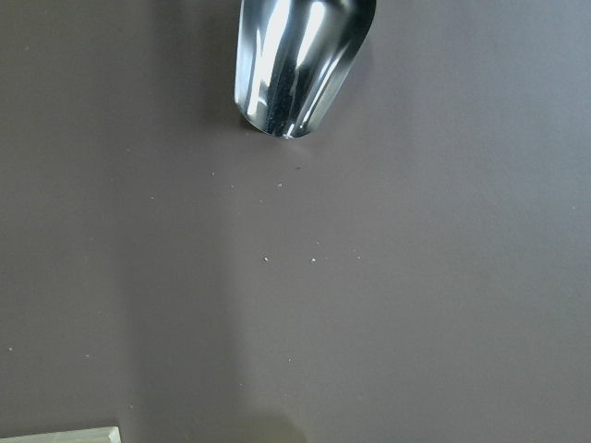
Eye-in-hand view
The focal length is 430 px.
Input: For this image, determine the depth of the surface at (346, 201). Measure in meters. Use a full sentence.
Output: The surface at (346, 201) has a depth from the camera of 0.353 m.
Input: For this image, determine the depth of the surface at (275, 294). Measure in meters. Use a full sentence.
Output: The surface at (275, 294) has a depth from the camera of 0.357 m.
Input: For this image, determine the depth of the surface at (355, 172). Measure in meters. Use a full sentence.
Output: The surface at (355, 172) has a depth from the camera of 0.352 m.
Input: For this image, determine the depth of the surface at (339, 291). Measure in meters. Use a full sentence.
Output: The surface at (339, 291) has a depth from the camera of 0.357 m.
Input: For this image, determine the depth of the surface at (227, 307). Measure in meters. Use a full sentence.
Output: The surface at (227, 307) has a depth from the camera of 0.358 m.
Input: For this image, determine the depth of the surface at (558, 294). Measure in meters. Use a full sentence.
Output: The surface at (558, 294) has a depth from the camera of 0.359 m.
